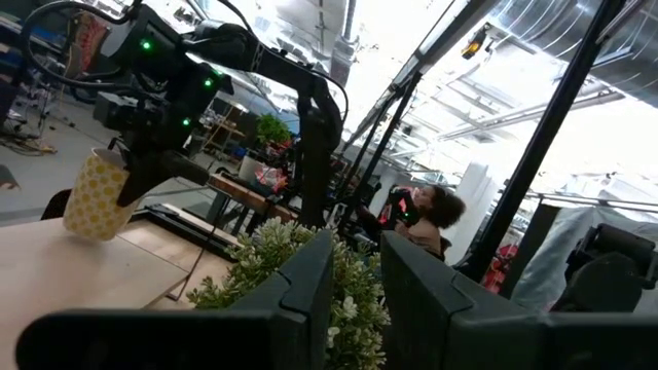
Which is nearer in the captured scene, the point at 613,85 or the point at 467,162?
the point at 613,85

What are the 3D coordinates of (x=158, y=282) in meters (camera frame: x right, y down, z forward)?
(-0.233, 0.127, 0.447)

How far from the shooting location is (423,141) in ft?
16.40

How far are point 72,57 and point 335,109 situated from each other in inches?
185.57

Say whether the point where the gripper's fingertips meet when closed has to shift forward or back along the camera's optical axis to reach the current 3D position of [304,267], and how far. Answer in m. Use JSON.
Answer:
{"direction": "back", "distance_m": 0.033}

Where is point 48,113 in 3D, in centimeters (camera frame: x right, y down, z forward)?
(-350.6, -92.3, 408.5)

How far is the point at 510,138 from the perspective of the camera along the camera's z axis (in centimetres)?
426.9

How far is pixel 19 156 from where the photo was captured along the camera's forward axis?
286.6 centimetres

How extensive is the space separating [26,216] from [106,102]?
238.1cm

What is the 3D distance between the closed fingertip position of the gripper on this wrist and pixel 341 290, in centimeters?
16.5

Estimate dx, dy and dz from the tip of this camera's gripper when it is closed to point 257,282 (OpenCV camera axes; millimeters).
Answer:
(-69, 56, 157)

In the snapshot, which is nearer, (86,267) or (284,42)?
(86,267)

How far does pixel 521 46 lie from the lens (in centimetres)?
285.0

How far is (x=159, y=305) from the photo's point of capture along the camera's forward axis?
0.47m

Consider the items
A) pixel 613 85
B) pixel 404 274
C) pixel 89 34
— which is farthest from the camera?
pixel 89 34

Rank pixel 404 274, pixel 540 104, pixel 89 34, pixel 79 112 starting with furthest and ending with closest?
pixel 79 112 → pixel 89 34 → pixel 540 104 → pixel 404 274

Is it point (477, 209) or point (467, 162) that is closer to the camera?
point (477, 209)

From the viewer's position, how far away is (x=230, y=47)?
43.2 centimetres

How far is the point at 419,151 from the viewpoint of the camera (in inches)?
197.61

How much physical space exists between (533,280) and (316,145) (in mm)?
2077

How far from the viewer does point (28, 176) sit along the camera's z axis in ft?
8.50

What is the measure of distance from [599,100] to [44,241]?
3.46 meters

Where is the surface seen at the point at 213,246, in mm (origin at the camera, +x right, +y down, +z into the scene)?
(-268, 132, 755)

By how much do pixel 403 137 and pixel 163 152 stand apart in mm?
4874

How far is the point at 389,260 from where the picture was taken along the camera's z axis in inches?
3.56

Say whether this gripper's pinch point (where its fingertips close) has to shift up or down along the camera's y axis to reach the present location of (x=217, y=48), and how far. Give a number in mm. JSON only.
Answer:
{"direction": "up", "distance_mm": 197}

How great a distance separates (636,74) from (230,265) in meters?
2.59
